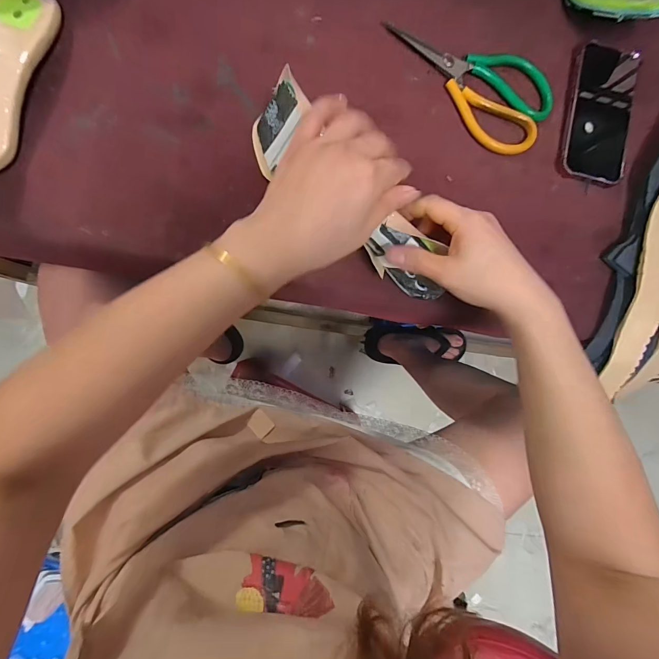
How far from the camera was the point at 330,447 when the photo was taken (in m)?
0.441

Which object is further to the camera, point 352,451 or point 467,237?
point 352,451

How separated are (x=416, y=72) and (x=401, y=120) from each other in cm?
5.4

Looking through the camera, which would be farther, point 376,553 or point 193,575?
point 376,553

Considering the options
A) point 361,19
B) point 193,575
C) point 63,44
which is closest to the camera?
point 193,575

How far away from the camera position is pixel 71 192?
1.058 feet

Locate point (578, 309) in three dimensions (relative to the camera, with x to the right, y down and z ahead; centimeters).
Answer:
(28.0, -2.2, 40.7)

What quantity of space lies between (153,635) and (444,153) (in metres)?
0.458

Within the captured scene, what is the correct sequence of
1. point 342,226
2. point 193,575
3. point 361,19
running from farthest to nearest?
point 361,19 → point 193,575 → point 342,226

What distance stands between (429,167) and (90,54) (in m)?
0.340

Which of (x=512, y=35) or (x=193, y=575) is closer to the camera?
(x=193, y=575)

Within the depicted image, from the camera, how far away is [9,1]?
310mm

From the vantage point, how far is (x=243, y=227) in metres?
0.236

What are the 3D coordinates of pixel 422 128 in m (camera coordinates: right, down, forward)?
(0.097, -0.212, 0.383)

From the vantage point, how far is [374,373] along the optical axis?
1052 millimetres

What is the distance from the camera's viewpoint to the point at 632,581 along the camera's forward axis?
22.6 centimetres

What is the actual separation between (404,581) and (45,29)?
637 mm

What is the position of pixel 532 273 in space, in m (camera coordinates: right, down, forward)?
(0.157, -0.043, 0.280)

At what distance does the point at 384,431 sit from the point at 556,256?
0.320m

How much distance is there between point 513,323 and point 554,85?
31.5 centimetres

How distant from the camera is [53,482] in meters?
0.197

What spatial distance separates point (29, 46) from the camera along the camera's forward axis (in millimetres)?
319

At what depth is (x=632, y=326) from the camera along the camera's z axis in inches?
15.47
